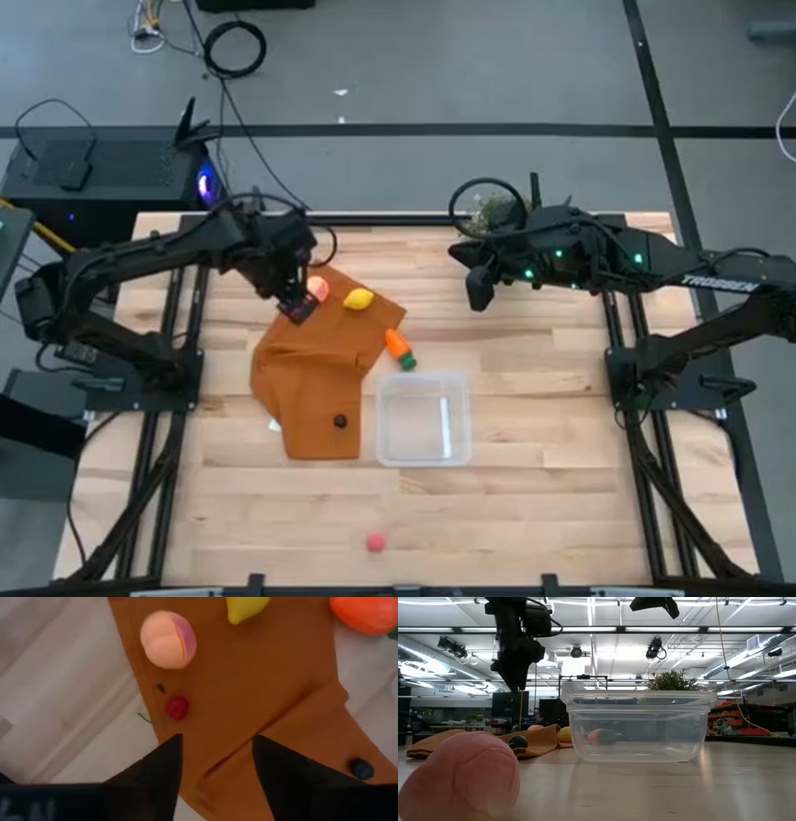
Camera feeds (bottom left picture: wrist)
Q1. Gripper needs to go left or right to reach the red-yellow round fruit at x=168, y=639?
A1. left

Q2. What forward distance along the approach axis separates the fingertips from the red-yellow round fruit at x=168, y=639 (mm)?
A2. 89 mm

